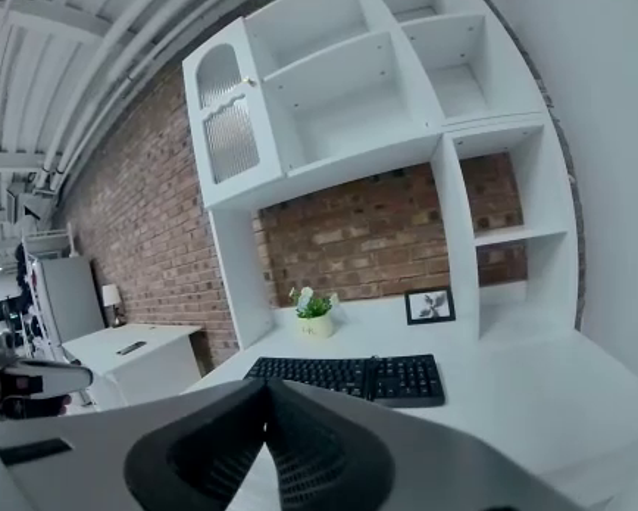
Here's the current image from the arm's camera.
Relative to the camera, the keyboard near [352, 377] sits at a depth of 41.8 cm.
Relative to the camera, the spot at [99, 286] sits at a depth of 165.9 cm.
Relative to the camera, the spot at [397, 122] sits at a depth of 67.8 cm.
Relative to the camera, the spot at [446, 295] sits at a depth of 68.0 cm.
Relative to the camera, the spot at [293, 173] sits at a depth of 57.0 cm.
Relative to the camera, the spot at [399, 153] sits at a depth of 55.9 cm.
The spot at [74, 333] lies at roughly 130.9 cm from the camera.
